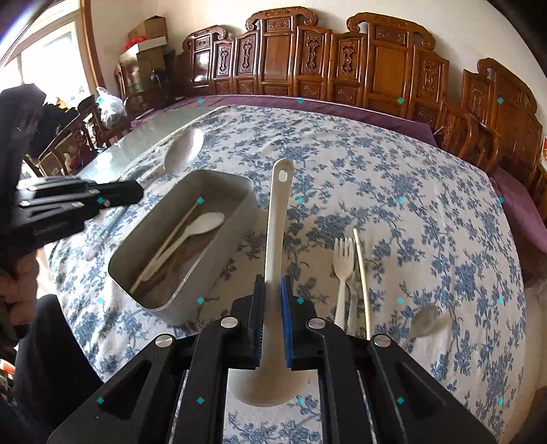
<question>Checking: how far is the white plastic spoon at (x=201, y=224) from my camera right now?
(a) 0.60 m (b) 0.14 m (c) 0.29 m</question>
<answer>c</answer>
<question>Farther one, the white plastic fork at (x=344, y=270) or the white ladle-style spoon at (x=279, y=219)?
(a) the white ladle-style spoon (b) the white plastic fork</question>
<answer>b</answer>
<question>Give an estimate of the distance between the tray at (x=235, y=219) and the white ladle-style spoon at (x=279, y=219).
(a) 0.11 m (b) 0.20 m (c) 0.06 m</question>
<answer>a</answer>
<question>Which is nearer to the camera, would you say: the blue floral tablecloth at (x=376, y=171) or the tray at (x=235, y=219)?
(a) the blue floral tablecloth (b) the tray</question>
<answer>b</answer>
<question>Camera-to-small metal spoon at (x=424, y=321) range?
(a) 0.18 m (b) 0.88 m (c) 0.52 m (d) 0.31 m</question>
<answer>a</answer>
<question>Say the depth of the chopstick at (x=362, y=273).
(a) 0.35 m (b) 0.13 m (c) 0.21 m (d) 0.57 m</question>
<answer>c</answer>
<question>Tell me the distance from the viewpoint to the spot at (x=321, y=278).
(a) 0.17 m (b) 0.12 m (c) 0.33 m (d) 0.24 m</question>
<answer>d</answer>
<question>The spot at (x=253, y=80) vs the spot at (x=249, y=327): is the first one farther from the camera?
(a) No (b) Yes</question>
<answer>b</answer>
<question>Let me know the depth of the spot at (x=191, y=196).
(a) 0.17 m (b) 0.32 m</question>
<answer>b</answer>
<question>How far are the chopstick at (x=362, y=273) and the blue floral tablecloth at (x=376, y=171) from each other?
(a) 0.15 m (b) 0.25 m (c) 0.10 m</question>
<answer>b</answer>
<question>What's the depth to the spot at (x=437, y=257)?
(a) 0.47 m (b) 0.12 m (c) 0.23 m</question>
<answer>c</answer>
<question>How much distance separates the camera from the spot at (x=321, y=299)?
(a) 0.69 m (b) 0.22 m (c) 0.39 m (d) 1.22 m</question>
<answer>b</answer>
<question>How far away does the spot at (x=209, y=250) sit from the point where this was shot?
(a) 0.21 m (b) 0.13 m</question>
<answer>a</answer>
